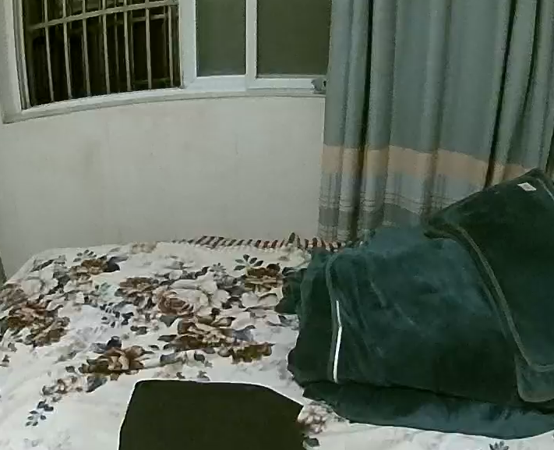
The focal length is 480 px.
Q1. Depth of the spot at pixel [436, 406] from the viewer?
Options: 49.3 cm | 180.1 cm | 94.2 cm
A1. 94.2 cm

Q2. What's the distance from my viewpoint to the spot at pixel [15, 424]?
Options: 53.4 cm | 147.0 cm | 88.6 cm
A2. 88.6 cm

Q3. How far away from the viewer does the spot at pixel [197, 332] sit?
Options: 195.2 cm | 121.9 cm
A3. 121.9 cm

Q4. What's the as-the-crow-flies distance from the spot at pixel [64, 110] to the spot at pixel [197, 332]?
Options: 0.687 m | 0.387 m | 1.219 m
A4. 1.219 m

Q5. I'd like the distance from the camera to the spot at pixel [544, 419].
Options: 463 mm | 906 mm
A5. 906 mm

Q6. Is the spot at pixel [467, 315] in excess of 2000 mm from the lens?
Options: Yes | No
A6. No

